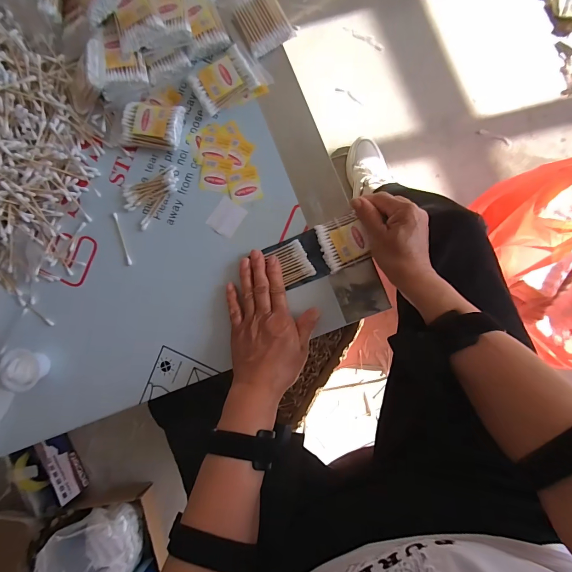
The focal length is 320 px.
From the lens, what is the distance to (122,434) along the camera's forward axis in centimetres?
89.2

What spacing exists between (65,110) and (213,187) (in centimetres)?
21.1

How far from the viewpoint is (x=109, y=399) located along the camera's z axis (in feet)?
1.413

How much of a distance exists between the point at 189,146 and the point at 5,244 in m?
0.275

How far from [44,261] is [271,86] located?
0.373m

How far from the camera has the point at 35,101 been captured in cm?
40.1

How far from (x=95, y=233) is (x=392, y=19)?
37.68 inches

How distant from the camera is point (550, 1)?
2.594 feet

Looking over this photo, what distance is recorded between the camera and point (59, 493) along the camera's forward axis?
2.688 feet

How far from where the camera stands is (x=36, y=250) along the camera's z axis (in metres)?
0.425

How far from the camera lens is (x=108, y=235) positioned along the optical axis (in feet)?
1.397

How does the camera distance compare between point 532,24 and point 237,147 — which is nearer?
point 237,147

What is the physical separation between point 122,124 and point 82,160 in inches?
2.91

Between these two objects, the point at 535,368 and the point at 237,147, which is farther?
the point at 237,147

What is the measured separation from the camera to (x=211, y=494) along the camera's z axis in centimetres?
28.8

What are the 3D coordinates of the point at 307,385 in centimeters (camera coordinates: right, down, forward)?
(5.6, 25.4, 82.4)

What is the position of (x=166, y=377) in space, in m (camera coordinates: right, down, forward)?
(-0.155, 0.118, 0.417)

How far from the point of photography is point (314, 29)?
860 mm

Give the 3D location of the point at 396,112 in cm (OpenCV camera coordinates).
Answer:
(28.3, -44.7, 83.2)

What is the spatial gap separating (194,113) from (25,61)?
0.203m

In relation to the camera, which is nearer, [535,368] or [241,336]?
[535,368]

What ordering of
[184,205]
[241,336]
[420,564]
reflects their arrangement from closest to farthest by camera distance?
[420,564], [241,336], [184,205]

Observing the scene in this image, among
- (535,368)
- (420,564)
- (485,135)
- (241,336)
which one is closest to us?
(420,564)
